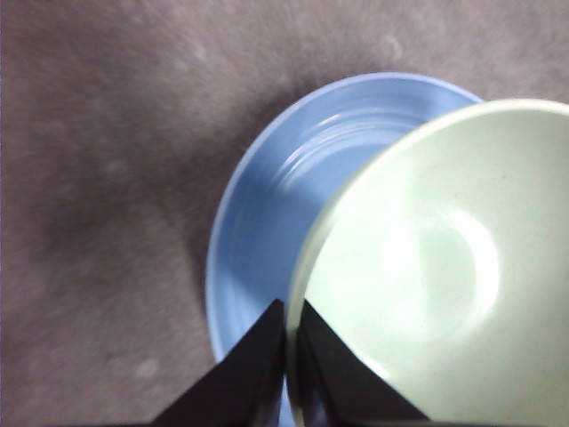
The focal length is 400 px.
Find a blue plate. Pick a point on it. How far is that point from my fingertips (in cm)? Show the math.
Where the fingertips would meet: pixel (294, 311), depth ≈ 12.3 cm
Blue plate: pixel (321, 140), depth ≈ 20.5 cm
Ahead = object depth − fingertip depth = 20.5 − 12.3 = 8.2 cm
Right of the fingertips ≈ 1.4 cm
Down from the fingertips ≈ -6.7 cm
Straight-line distance = √(ahead² + right² + down²) = √(8.2² + 1.4² + (-6.7)²) = 10.7 cm
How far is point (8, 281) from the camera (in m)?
0.168
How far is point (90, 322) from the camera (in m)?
0.176
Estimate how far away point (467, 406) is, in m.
0.153
